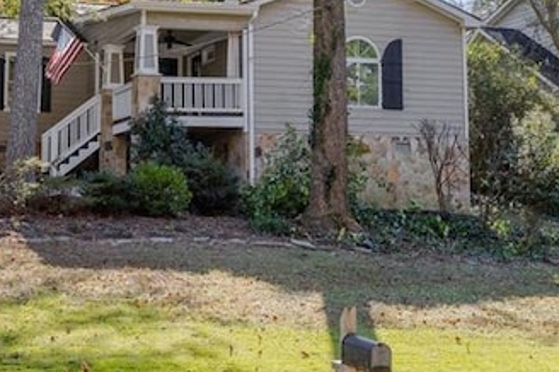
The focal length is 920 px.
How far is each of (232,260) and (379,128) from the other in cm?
792

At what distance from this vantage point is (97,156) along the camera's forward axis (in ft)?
61.7

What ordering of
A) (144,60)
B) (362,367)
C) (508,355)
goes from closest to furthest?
(362,367), (508,355), (144,60)

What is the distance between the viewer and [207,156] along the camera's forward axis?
15959 mm

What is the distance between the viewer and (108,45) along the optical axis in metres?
19.5

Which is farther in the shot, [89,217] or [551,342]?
[89,217]

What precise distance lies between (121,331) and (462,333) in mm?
3324

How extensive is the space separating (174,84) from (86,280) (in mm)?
8284

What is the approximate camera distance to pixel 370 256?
12.9m

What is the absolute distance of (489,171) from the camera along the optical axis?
17345 mm

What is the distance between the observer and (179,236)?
1290 centimetres

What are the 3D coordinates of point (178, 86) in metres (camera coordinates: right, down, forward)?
(-1.97, -1.94, 17.71)

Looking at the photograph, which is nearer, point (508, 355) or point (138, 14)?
point (508, 355)

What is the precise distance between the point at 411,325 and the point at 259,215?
5601mm

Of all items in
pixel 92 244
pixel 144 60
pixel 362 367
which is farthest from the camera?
pixel 144 60

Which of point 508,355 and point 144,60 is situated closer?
point 508,355

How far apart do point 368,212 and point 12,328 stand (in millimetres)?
8703

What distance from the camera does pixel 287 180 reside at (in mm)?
15224

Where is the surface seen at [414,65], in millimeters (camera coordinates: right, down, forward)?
(2802, -2496, 19202)

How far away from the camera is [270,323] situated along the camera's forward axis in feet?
29.1

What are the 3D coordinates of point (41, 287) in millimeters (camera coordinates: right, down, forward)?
(-2480, 1059, 9491)

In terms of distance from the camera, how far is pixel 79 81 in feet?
74.1

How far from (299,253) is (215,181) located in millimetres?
3369
